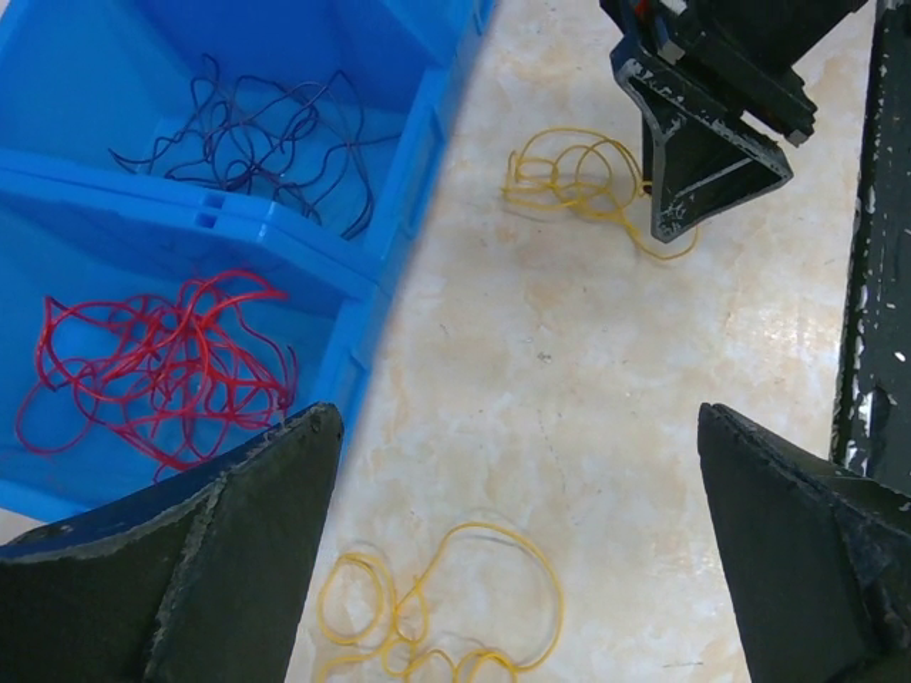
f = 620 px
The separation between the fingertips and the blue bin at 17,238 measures 14.5 in.
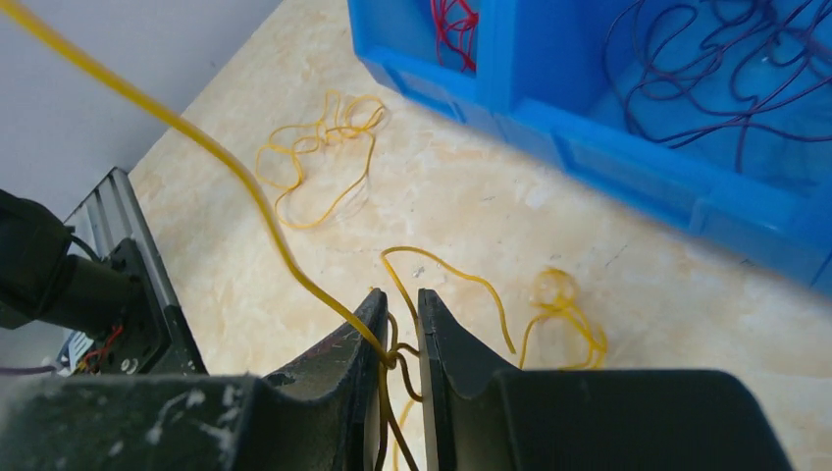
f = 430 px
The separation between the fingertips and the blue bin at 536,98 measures 5.5 in.
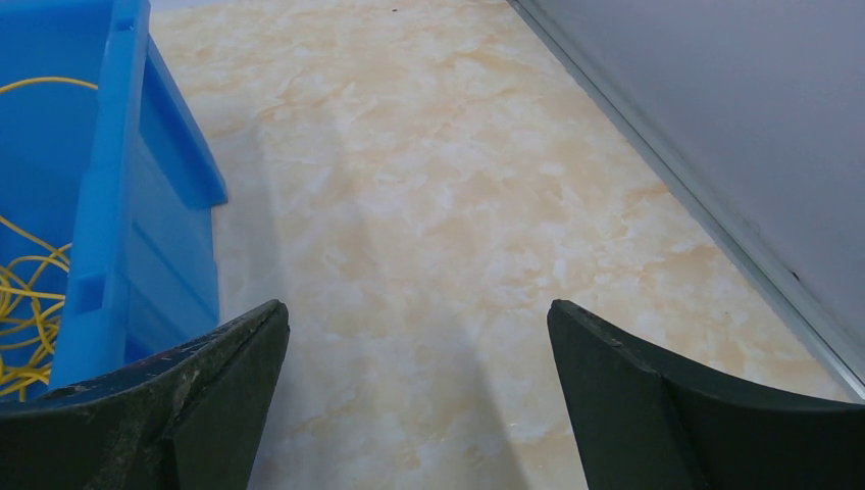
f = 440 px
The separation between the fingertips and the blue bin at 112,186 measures 4.1 in.
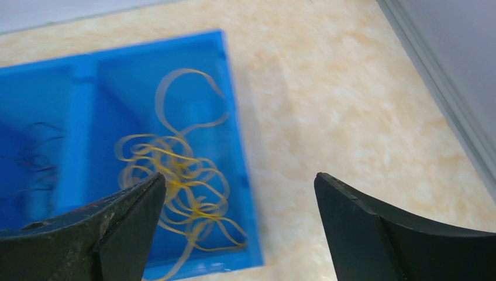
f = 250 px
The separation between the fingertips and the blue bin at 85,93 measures 8.0 in.
